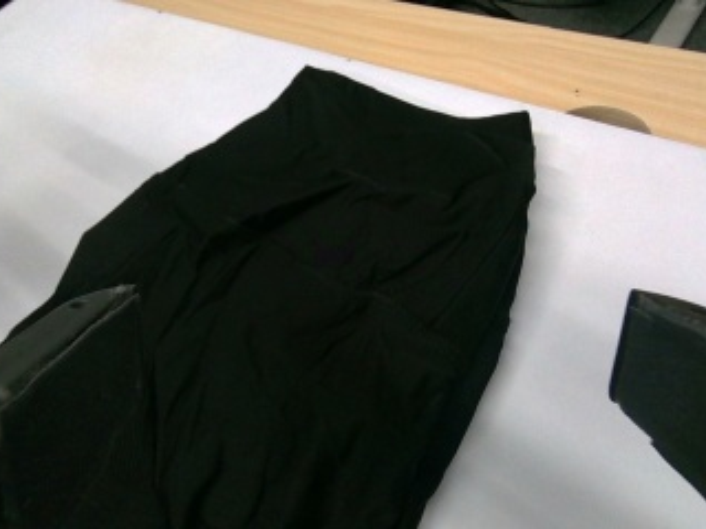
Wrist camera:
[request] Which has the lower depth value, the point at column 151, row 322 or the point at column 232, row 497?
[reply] The point at column 232, row 497 is in front.
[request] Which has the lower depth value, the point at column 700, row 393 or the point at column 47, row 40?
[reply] The point at column 700, row 393 is in front.
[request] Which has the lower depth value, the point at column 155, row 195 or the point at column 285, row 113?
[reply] The point at column 155, row 195 is in front.
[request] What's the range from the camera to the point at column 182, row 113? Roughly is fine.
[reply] The point at column 182, row 113 sits about 305 millimeters away.
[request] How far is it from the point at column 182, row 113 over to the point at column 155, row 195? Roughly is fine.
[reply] 98 millimeters or so.
